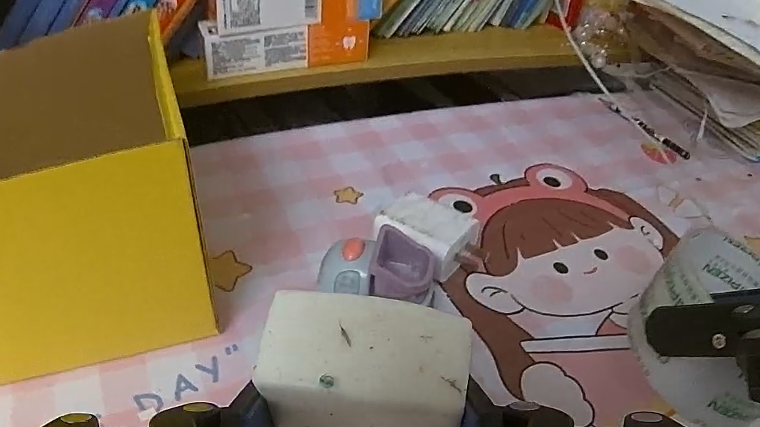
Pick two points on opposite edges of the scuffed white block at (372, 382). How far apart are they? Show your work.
True size ≈ 4.8 cm
Opposite edges: (256, 363), (464, 398)
Size in pixels = √((464 - 256)² + (398 - 363)²) = 211 px
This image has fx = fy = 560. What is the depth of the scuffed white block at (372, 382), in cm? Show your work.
Depth = focal length × true size / size in pixels = 560 × 4.8 / 211 = 12.7 cm
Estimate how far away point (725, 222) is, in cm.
39.4
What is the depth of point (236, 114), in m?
0.495
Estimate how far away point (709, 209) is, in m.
0.407
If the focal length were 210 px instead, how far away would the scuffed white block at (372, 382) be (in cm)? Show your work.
Depth = focal length × true size / size in pixels = 210 × 4.8 / 211 = 4.8 cm
